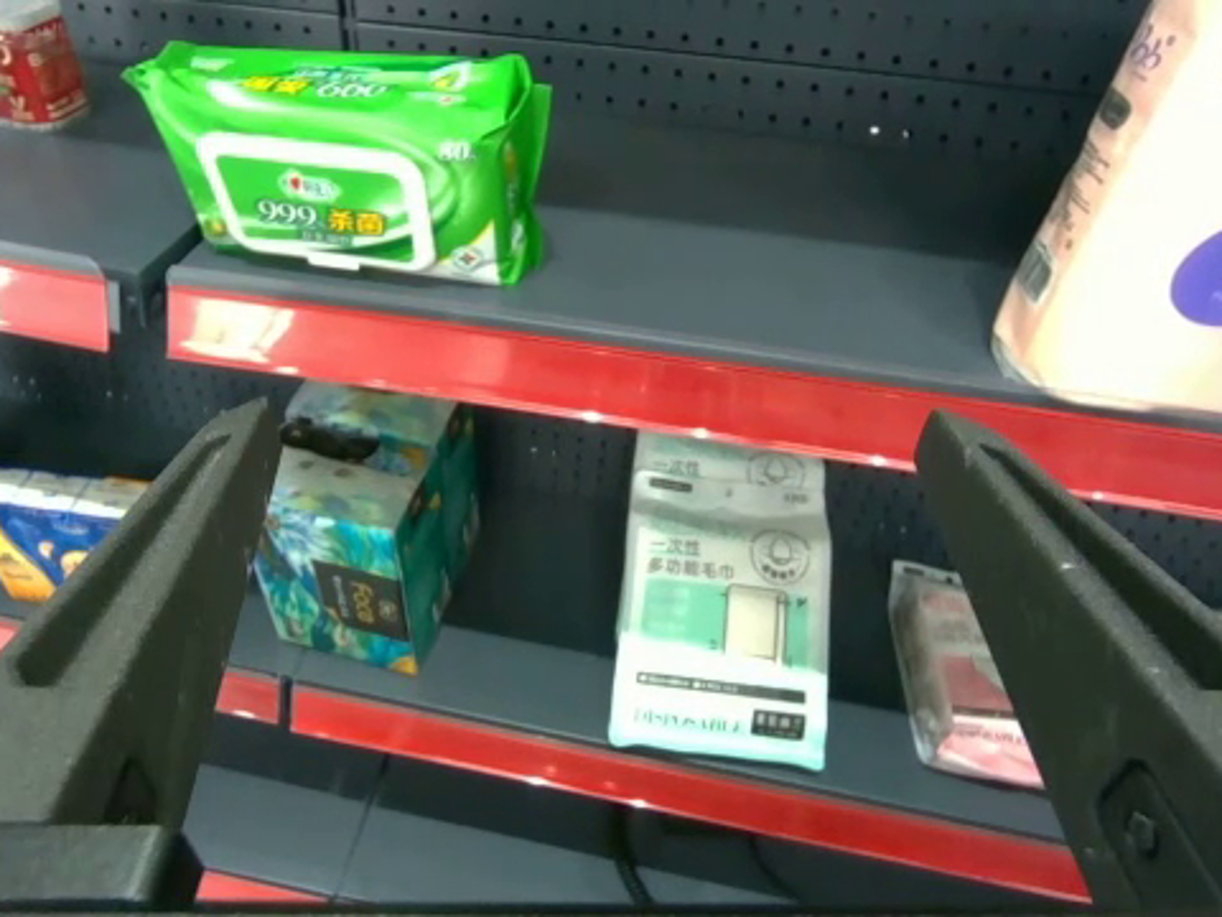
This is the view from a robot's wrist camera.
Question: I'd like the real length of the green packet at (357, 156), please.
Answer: 17.4 cm.

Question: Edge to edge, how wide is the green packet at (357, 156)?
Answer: 10.2 cm.

